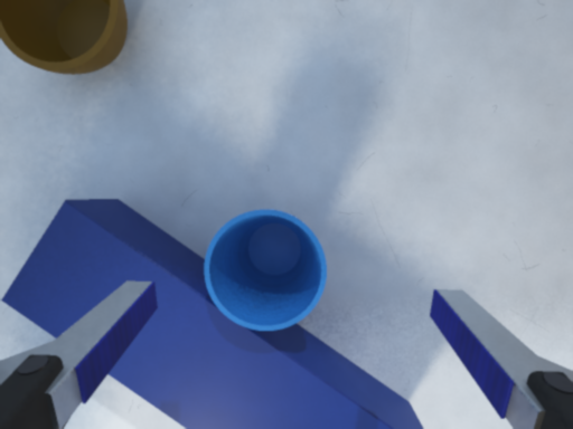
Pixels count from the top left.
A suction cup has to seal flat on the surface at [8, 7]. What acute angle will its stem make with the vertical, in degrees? About 80 deg.
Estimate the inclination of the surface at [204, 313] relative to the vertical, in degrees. About 90 deg.
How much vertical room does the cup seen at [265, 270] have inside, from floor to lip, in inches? About 2.2 inches.
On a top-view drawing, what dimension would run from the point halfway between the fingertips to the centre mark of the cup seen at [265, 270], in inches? About 0.5 inches.
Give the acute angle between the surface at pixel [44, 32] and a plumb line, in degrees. About 30 deg.
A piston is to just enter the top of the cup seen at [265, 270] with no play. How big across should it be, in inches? About 2.0 inches.
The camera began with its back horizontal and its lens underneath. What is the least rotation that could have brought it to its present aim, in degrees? About 4 deg.
